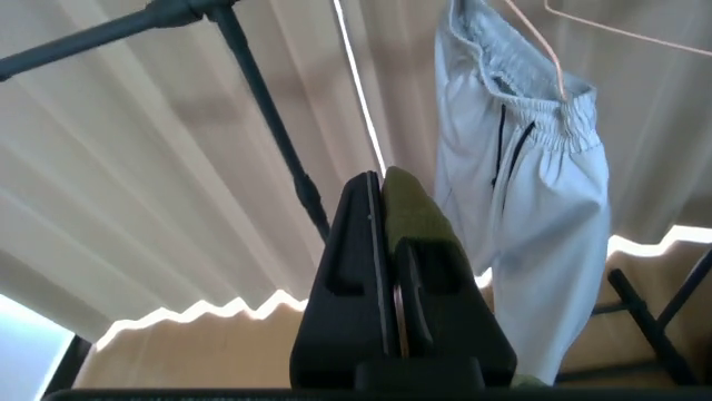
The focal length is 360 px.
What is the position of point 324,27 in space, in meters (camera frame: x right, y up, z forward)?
(-0.047, 0.267, 0.557)

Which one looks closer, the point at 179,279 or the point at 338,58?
the point at 338,58

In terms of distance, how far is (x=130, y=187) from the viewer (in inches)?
32.05

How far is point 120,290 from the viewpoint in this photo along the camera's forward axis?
114.2 cm

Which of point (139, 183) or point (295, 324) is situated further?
point (295, 324)

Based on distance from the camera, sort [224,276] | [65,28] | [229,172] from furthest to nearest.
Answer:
[224,276]
[229,172]
[65,28]

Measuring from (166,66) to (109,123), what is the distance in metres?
0.196

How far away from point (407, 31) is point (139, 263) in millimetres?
953

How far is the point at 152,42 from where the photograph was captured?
1.888 feet

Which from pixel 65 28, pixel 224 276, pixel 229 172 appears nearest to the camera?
pixel 65 28

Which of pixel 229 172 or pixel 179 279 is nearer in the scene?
pixel 229 172

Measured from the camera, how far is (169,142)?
71.1 centimetres

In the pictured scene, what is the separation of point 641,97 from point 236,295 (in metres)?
1.174

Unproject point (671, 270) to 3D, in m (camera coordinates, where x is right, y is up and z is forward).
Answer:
(0.904, -0.201, 1.018)

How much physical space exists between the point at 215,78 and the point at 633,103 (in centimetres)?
77.8

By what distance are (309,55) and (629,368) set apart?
3.519ft

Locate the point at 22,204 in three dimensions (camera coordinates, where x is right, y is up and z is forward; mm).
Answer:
(-789, -11, 845)

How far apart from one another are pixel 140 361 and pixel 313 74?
1.293 m

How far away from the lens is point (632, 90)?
0.670m

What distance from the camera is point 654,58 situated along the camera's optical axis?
625mm

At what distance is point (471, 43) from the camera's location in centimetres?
33.0

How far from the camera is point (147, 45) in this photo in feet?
1.898

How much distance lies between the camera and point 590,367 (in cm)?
93.6
